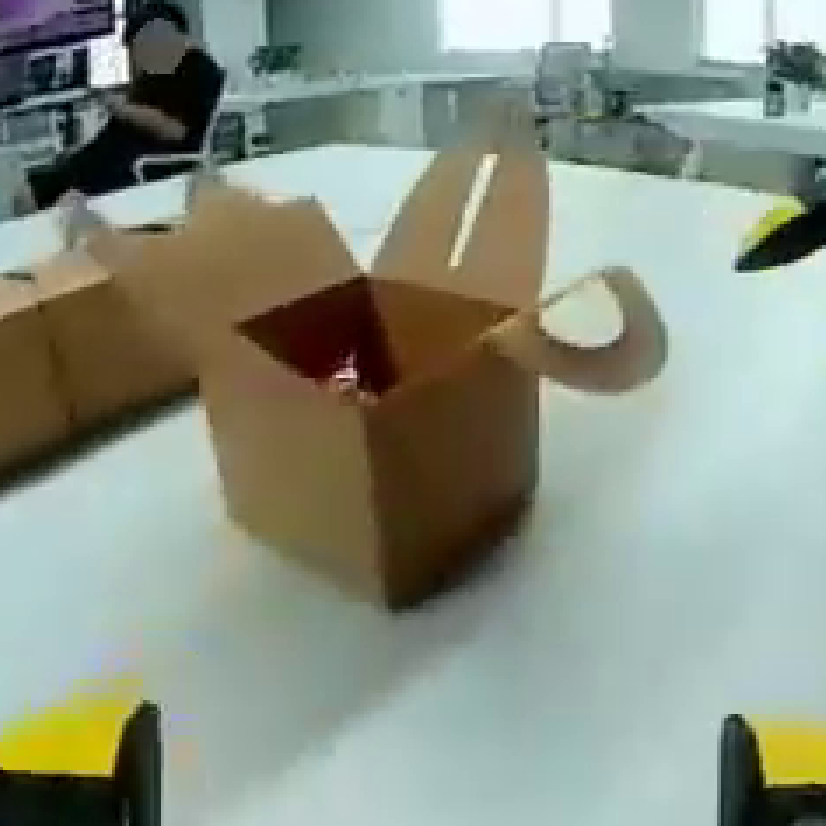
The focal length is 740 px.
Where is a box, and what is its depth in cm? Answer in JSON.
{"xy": [404, 481], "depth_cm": 23.7}
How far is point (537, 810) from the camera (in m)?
0.175
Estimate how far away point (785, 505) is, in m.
0.292
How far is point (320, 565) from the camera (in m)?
0.269
